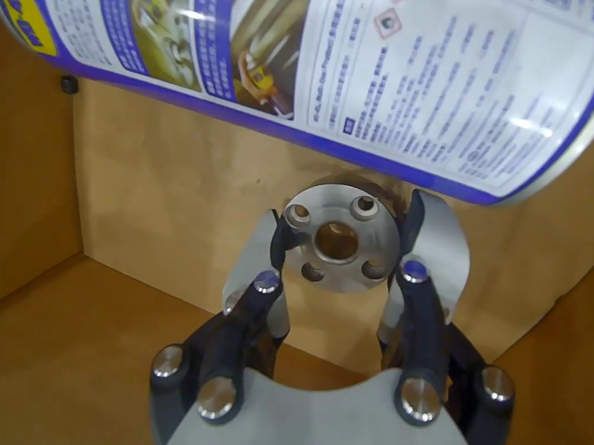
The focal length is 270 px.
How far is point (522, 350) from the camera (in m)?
0.147
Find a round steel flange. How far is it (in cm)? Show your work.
Location: (340, 244)
Opposite edges: (301, 239), (398, 235)
Span in pixels = √((398 − 301)² + (239 − 235)²) = 97 px
Physical span ≈ 3.8 cm
Depth = focal length × physical span ÷ span in pixels = 270 × 3.8 ÷ 97 = 10.6 cm
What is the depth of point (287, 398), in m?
0.059
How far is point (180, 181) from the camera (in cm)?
14.9
